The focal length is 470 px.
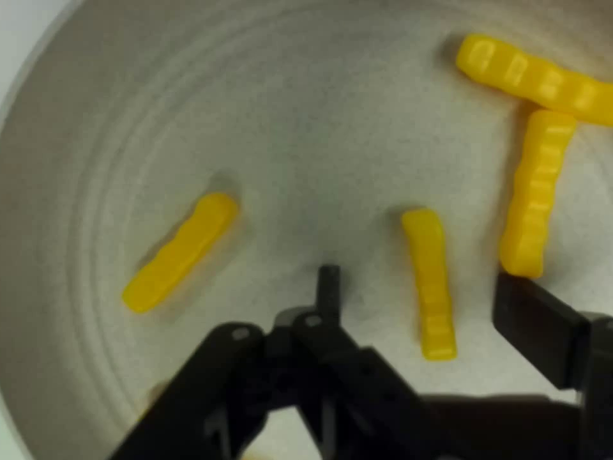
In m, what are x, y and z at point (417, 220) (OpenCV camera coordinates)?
(0.038, -0.003, 0.157)

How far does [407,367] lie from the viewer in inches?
6.94

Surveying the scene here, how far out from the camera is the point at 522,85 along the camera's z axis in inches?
5.45

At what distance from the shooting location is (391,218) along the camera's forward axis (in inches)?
6.42

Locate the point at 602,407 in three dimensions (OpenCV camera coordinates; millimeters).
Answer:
(53, 32, 81)

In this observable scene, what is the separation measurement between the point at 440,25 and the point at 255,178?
78 millimetres

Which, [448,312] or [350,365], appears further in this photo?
[448,312]

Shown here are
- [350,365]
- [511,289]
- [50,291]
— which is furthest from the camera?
[50,291]

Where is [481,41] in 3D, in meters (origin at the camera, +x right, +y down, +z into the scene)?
(0.053, -0.056, 0.138)

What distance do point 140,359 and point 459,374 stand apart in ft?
0.41

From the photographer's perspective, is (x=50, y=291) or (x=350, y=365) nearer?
(x=350, y=365)

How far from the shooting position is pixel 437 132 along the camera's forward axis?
0.15m

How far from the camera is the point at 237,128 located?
6.39 inches

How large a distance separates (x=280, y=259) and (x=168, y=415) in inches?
3.41

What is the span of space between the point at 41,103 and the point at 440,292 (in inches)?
5.51

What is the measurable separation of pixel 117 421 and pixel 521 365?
0.16m

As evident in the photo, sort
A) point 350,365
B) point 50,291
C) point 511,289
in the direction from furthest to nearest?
point 50,291, point 511,289, point 350,365

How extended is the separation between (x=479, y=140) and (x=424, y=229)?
3.4 cm

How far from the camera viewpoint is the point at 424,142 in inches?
6.12

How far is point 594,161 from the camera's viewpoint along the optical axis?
14.8 cm

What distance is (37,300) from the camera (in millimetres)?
171

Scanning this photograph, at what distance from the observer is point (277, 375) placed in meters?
0.12
